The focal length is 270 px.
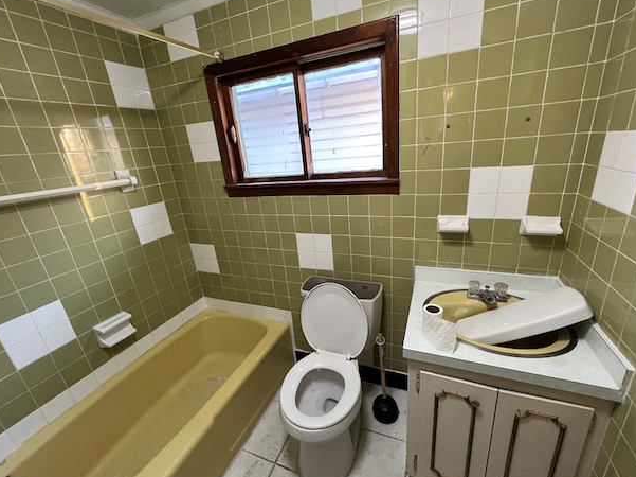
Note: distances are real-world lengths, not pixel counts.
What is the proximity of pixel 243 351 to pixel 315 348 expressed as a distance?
75cm

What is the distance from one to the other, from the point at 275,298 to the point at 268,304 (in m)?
0.10

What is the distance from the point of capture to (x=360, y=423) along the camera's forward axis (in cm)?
153

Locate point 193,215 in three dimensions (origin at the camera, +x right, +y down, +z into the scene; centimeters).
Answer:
(-88, -16, 192)

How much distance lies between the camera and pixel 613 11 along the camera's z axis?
874mm

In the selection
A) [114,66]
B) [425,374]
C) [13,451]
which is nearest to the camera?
[425,374]

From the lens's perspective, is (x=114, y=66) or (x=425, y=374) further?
(x=114, y=66)

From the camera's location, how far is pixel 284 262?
175 centimetres

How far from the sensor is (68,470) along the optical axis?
132 cm

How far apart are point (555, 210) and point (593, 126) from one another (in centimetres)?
33

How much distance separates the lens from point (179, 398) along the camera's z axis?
69.3 inches

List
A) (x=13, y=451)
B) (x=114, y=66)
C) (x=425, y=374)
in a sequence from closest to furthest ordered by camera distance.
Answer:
1. (x=425, y=374)
2. (x=13, y=451)
3. (x=114, y=66)

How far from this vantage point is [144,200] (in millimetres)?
1726

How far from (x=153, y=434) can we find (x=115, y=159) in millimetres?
1582

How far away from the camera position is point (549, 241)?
3.78 ft

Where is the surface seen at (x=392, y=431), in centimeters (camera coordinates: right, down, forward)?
(42, 108, 148)

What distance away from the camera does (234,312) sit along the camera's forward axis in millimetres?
2090

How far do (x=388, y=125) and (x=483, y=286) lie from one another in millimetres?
894

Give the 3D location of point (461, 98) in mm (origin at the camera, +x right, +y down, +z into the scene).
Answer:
(610, -592, 1111)

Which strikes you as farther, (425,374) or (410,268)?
(410,268)

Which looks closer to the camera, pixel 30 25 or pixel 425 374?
pixel 425 374

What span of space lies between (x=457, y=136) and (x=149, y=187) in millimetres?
1793

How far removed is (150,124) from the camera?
173 centimetres
